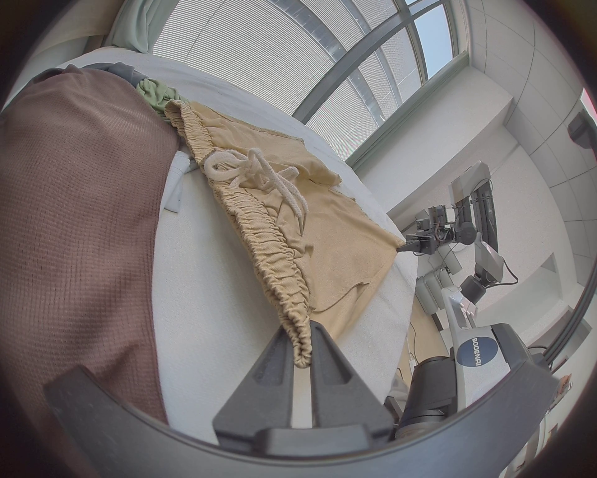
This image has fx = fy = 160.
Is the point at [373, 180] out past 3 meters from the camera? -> no
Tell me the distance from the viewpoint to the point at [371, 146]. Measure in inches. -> The camera is 69.8 inches from the point at [371, 146].
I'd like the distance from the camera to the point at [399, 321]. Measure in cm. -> The camera is 26.5 centimeters from the point at [399, 321].
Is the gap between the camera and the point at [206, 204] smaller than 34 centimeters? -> yes
